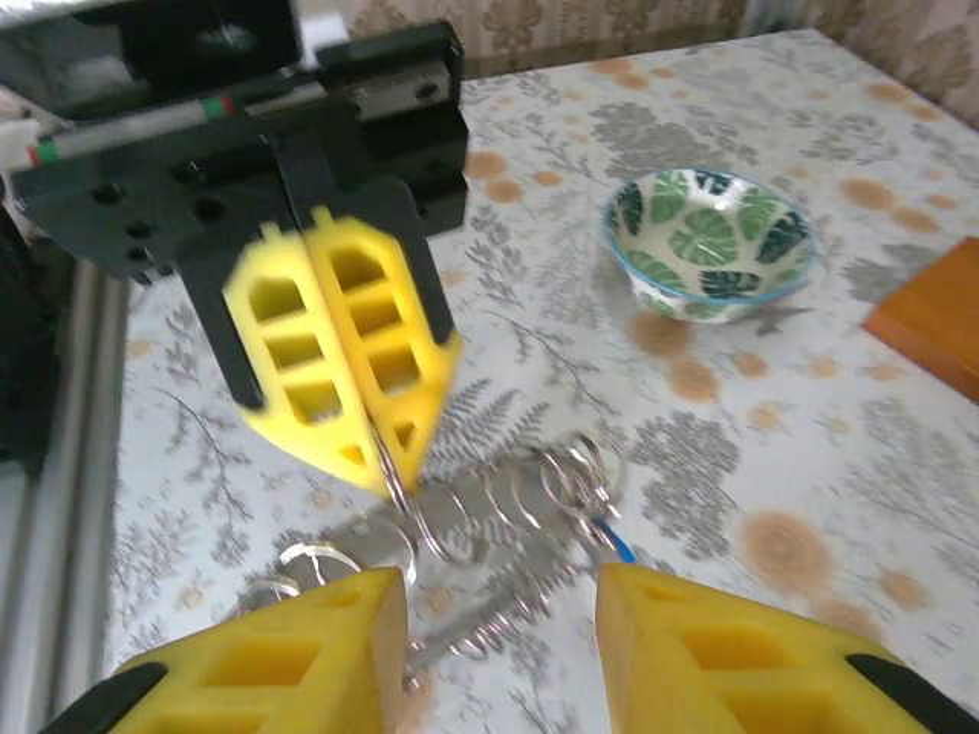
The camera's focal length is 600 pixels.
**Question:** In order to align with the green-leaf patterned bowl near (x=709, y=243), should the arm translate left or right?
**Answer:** Right

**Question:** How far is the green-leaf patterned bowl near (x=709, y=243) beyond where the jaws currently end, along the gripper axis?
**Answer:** 33.0 cm

